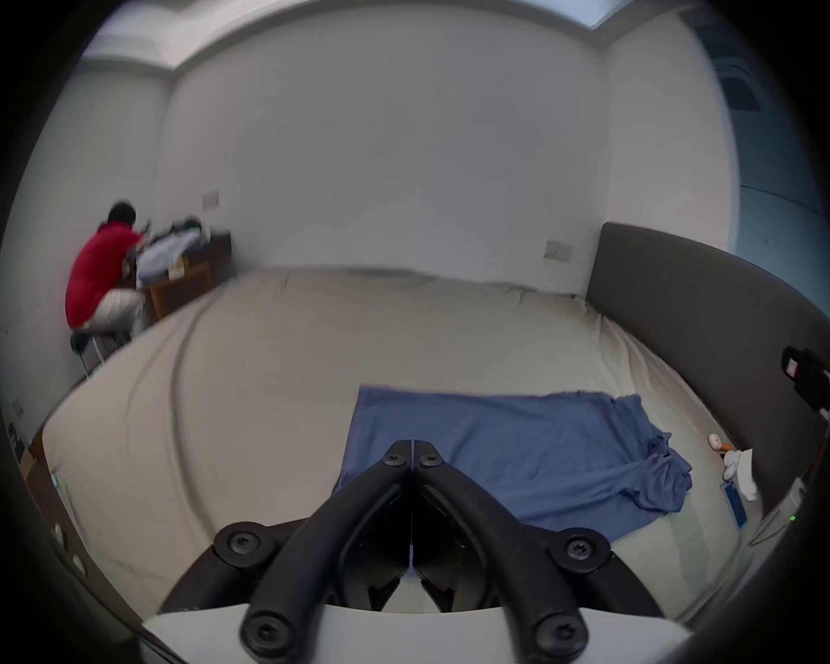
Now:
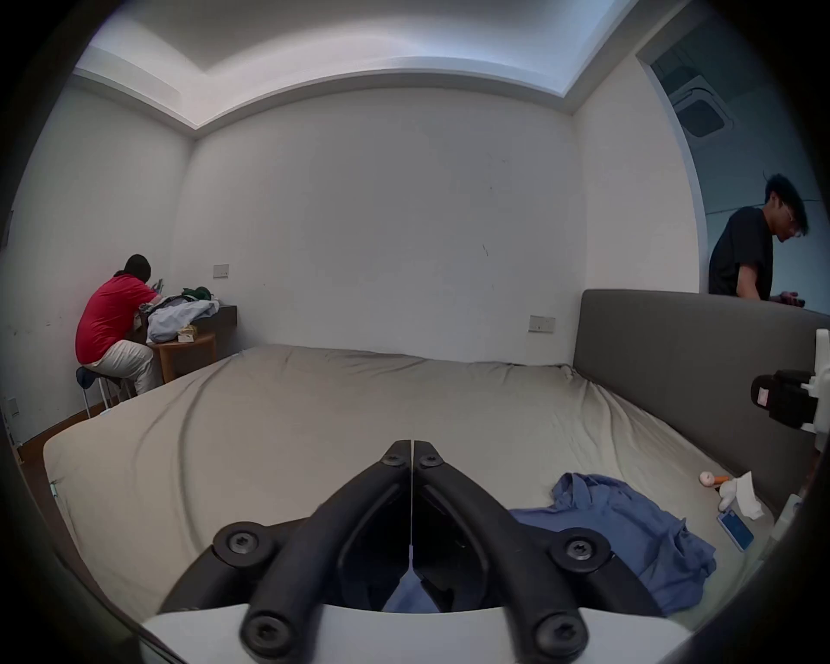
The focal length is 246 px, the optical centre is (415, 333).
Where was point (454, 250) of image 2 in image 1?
[469, 163]
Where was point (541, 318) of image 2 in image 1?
[558, 244]
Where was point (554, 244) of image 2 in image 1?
[577, 170]
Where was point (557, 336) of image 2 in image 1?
[572, 264]
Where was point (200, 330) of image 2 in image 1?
[192, 262]
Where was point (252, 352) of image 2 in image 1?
[248, 278]
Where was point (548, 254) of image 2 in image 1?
[570, 179]
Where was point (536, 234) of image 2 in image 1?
[558, 157]
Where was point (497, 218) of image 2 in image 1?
[518, 135]
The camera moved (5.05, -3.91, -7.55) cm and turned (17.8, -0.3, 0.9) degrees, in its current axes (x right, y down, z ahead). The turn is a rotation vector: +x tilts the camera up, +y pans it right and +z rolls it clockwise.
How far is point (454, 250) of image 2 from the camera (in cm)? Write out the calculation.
Same point in image 1: (469, 163)
Lens distortion: too large to triangulate
Estimated depth ≈ 131.8 cm
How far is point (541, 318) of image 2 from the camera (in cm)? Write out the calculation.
Same point in image 1: (558, 244)
Lens distortion: too large to triangulate
Estimated depth ≈ 135.2 cm
